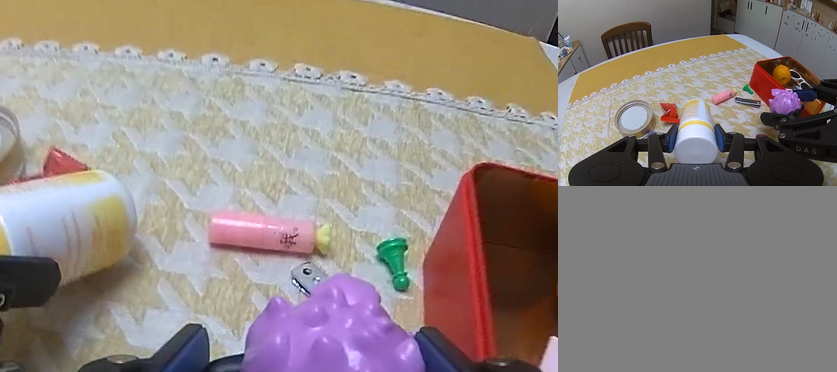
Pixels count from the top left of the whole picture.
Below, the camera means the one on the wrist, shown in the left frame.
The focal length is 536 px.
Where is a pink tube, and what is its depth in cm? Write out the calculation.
Pixel: (266, 234)
Endpoints: (207, 227), (329, 241)
Apparent span = √((329 − 207)² + (241 − 227)²) = 123 px
Actual span ≈ 6.0 cm
Distance = focal length × actual span / apparent span = 536 × 6.0 / 123 = 26.1 cm
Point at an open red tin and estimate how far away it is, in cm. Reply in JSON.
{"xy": [450, 282], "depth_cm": 22.5}
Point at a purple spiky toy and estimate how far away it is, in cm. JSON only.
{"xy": [332, 352], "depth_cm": 11.3}
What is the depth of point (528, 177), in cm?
24.7
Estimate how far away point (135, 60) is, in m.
0.376
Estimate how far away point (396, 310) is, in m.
0.257
